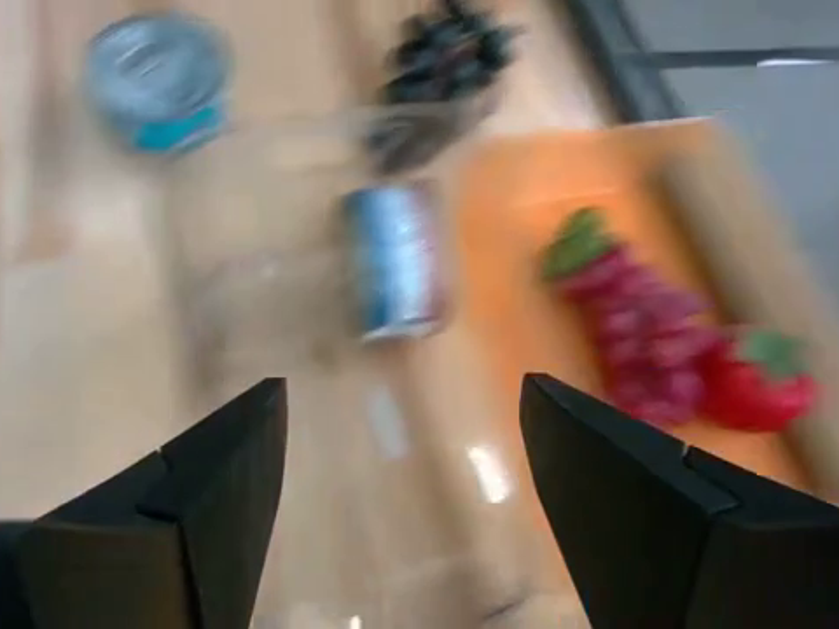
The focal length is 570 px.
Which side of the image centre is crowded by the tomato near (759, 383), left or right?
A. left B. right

B

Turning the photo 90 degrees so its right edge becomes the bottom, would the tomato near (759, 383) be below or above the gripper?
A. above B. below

B

